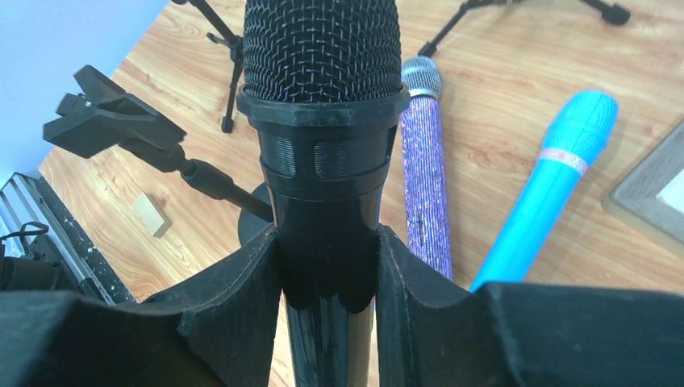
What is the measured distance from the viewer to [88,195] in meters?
0.563

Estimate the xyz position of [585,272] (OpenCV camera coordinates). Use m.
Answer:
(0.200, 0.066, 0.278)

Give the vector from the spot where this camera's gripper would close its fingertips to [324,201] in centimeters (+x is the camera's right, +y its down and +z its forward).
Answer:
(0.2, -1.5, -4.6)

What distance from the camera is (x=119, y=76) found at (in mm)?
661

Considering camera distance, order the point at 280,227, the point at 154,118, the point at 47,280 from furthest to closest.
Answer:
the point at 47,280
the point at 154,118
the point at 280,227

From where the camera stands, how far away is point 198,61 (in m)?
0.580

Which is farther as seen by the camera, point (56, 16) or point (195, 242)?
point (56, 16)

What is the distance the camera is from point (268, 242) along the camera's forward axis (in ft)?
0.390

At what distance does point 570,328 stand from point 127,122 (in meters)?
0.211

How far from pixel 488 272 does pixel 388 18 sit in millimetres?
245

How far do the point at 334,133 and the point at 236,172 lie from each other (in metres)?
0.389

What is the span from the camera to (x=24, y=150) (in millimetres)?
660

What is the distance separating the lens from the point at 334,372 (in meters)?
0.138

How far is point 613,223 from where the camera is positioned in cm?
28.3

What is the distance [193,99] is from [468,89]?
1.350ft

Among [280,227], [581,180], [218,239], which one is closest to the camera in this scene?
[280,227]

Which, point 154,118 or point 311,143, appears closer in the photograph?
point 311,143

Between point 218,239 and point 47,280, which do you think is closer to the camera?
point 218,239

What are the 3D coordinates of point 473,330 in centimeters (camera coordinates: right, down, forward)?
(1.5, 1.6, 3.9)

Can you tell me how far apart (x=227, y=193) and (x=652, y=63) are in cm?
40.5

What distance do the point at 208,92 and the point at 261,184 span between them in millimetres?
222

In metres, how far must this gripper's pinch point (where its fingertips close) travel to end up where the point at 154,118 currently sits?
0.115

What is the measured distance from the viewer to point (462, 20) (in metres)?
0.411

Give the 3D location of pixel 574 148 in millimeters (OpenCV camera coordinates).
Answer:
(192, -35, 278)

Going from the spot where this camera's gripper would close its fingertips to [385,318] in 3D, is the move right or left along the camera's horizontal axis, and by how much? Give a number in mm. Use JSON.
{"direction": "right", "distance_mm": 18}

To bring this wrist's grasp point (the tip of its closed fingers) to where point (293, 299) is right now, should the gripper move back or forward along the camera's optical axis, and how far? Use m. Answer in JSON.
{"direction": "back", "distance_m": 0.021}

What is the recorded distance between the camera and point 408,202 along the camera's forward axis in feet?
1.061
